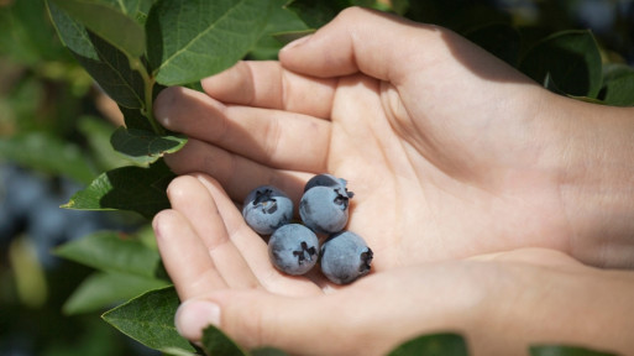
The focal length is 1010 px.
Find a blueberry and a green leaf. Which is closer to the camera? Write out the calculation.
Blueberry: pixel (345, 257), depth ≈ 32.2 cm
Green leaf: pixel (114, 254), depth ≈ 36.6 cm
Comparison: 32.2 < 36.6
Closer: blueberry
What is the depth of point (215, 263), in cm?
30.7
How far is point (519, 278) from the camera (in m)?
0.289
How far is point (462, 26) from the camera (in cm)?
35.6
